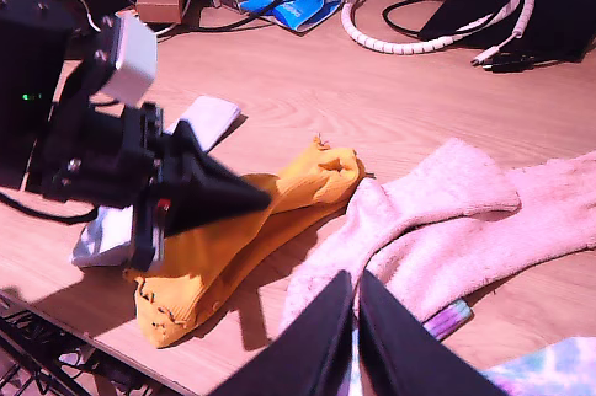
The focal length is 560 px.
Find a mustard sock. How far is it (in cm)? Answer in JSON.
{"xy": [209, 258], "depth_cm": 41.2}
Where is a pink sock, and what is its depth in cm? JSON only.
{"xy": [458, 182], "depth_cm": 43.1}
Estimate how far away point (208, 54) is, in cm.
71.1
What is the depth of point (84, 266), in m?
0.468
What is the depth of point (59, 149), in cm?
32.6
